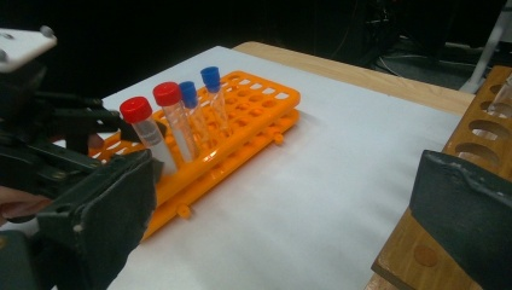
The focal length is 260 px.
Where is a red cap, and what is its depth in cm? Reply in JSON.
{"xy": [135, 110], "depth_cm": 18.5}
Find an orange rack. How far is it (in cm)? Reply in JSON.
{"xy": [262, 102], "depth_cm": 31.3}
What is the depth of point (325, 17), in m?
1.42
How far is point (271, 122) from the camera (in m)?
0.30
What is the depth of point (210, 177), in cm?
26.7
